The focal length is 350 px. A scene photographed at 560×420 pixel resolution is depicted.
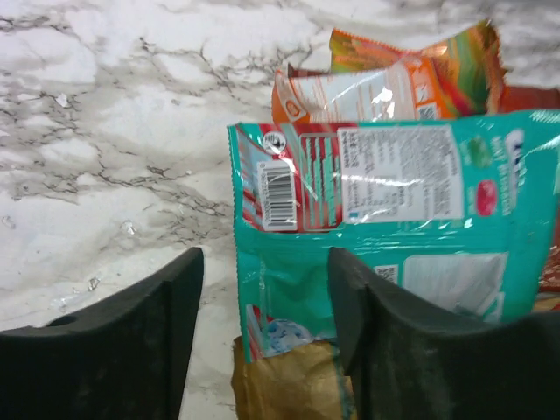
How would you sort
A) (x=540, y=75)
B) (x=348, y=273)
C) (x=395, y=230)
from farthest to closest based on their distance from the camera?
(x=540, y=75) > (x=395, y=230) > (x=348, y=273)

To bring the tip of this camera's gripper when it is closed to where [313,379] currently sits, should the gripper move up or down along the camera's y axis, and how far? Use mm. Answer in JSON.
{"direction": "down", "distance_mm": 75}

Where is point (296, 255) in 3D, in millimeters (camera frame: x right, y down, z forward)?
(8, 23, 179)

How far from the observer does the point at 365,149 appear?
6.88 inches

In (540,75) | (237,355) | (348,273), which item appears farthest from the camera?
(540,75)

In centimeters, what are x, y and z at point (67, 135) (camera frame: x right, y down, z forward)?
(-16.7, -6.0, 26.6)

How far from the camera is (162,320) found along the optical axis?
0.306 feet

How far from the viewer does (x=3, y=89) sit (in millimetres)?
273

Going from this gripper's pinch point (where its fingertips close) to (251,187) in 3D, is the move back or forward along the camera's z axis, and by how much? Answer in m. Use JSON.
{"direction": "forward", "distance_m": 0.030}

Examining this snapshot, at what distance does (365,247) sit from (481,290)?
0.070 meters

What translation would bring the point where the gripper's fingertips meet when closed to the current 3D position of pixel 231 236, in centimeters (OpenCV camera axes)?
(-3.0, 0.0, 10.4)

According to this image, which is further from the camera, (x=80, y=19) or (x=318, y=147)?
(x=80, y=19)

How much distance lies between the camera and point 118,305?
84mm

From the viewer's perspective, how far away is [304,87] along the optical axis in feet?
0.634

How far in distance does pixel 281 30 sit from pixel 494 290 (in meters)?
0.263

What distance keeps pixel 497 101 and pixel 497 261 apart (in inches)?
3.95

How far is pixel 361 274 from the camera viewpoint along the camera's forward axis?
0.109m

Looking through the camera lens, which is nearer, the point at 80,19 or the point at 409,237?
the point at 409,237

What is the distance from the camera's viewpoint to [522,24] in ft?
1.053

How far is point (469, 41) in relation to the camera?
0.207 meters

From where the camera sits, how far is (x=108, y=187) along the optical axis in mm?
257

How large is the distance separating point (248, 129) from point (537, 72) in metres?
0.291

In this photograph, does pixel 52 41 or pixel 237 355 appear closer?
pixel 237 355

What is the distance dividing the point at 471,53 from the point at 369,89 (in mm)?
74

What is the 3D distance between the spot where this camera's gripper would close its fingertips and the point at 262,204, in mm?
37

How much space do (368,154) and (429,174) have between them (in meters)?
0.032

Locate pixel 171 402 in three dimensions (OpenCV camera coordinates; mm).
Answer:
(-32, 56, 100)
